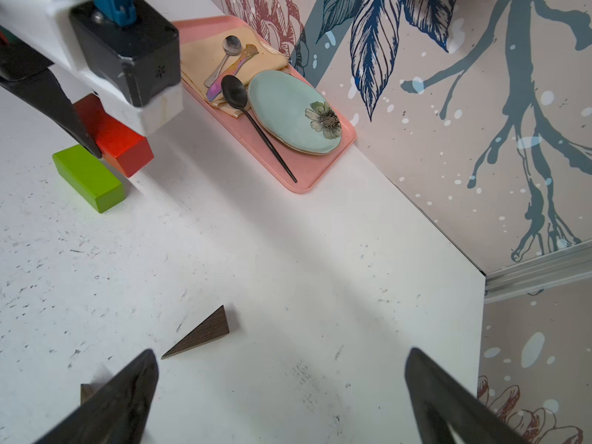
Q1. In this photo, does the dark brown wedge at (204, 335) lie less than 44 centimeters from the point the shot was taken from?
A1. yes

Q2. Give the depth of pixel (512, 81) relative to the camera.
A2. 41 centimeters

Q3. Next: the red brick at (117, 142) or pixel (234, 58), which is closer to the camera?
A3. the red brick at (117, 142)

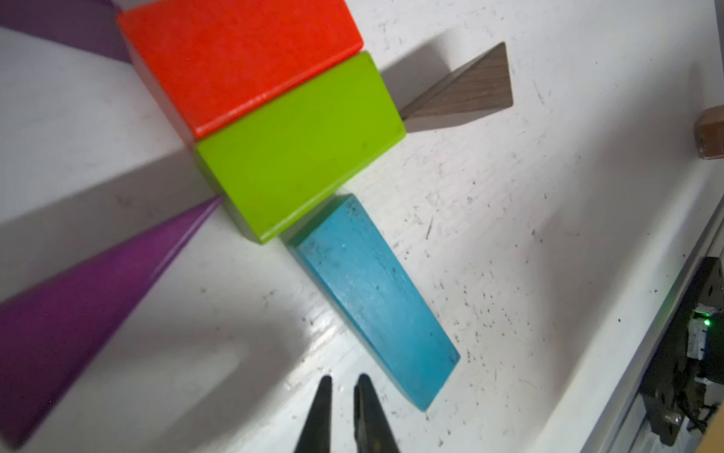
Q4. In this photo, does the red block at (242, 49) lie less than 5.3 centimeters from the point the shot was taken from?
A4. no

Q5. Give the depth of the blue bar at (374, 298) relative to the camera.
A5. 11 centimeters

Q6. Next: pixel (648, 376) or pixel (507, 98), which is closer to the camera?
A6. pixel (507, 98)

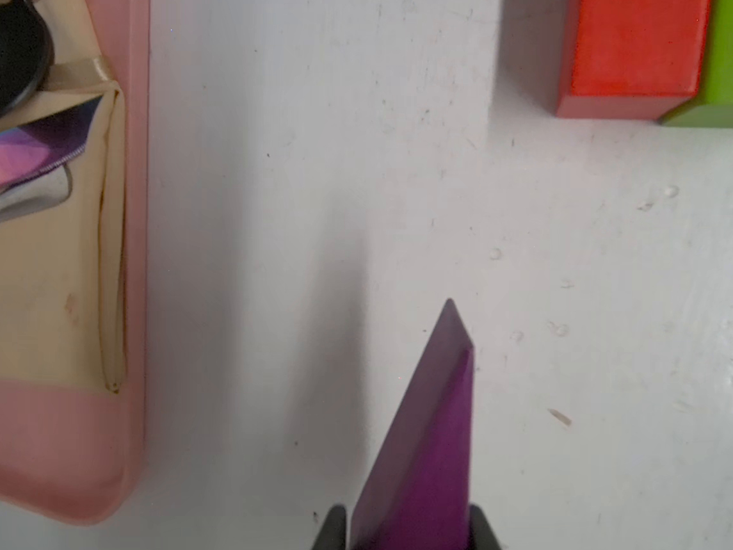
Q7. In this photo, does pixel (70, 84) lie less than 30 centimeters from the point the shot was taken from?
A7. yes

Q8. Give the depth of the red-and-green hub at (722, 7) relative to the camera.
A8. 9 centimeters

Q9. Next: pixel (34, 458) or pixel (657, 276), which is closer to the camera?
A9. pixel (657, 276)

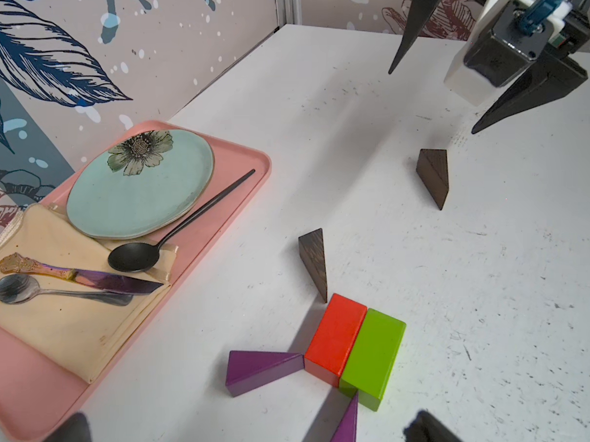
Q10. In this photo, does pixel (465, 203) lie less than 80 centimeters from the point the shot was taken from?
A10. yes

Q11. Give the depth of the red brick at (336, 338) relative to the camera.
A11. 26 centimeters

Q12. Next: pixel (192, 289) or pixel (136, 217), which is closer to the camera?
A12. pixel (192, 289)

